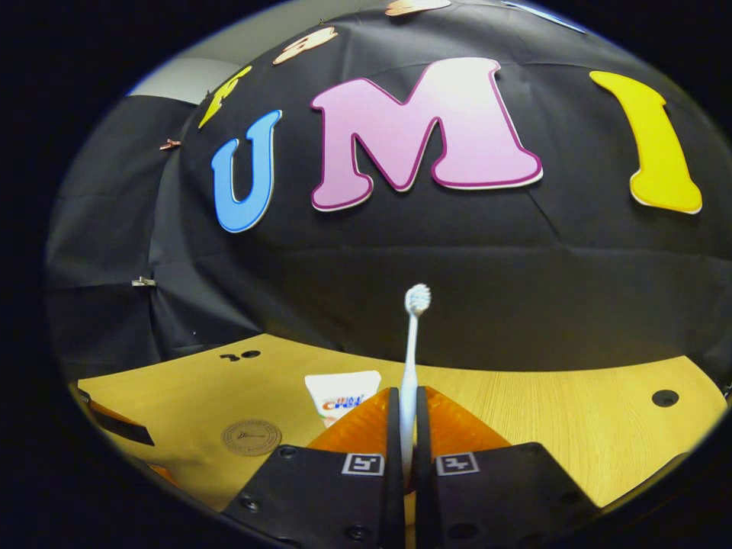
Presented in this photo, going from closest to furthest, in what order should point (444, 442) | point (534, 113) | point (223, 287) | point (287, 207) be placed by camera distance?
1. point (444, 442)
2. point (534, 113)
3. point (287, 207)
4. point (223, 287)

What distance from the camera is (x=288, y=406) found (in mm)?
322

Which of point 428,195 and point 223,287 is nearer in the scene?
point 428,195

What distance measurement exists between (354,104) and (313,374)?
1.860 feet

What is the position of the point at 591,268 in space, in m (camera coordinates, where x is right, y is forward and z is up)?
(0.297, 0.225, 0.013)

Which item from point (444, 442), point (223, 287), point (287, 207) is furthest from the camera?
point (223, 287)

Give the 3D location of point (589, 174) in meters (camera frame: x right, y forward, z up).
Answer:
(0.283, 0.194, 0.157)

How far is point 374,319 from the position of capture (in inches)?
17.87

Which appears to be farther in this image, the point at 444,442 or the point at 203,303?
the point at 203,303

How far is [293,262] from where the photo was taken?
506mm

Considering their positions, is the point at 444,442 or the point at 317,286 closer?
the point at 444,442

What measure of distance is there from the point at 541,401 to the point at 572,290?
0.590 ft

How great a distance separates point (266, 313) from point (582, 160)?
82.0cm

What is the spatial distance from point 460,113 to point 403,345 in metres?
0.458

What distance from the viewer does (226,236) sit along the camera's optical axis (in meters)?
0.627

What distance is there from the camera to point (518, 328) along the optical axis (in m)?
0.308

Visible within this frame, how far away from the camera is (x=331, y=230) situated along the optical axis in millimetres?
421

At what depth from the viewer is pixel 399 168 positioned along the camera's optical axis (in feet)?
1.064

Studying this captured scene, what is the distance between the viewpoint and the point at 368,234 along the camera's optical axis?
386 mm

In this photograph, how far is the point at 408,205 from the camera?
0.338 meters

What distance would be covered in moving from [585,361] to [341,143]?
580 millimetres

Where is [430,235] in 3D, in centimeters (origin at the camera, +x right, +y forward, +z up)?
(9.0, 33.6, 6.4)

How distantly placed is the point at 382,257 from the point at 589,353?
0.391 metres
